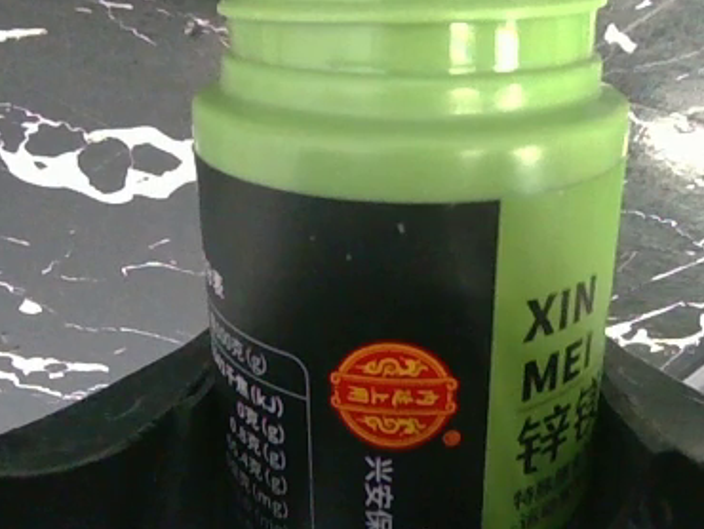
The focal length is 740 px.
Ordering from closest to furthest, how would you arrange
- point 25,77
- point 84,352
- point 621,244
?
point 25,77
point 621,244
point 84,352

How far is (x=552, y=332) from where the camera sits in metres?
0.081

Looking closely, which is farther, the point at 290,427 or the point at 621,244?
the point at 621,244

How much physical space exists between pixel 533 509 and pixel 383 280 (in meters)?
0.036

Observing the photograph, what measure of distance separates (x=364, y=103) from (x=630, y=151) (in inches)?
4.38

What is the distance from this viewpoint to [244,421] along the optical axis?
9.1cm

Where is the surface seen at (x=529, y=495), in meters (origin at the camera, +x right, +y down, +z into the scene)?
(0.021, 0.027, 0.088)

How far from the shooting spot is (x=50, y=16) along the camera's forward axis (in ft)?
0.439

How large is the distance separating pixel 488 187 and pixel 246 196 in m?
0.025

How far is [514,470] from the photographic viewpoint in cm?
8.6

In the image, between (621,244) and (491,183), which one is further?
(621,244)

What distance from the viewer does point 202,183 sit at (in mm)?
87

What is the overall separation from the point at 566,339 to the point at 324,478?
0.032 m

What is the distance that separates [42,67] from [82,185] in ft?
0.108

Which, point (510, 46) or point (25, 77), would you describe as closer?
point (510, 46)

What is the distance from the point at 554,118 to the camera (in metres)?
0.073

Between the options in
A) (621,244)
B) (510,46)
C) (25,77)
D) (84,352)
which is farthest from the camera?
(84,352)

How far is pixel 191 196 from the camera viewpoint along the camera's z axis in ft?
0.567

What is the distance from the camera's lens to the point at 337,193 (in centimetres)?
7.3

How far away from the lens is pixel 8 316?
210 mm

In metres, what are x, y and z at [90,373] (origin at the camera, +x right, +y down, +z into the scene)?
(-0.079, 0.033, 0.236)

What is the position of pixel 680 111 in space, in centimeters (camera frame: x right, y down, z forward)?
(7.2, -3.3, 15.4)

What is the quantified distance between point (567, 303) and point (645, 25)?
8.2 cm
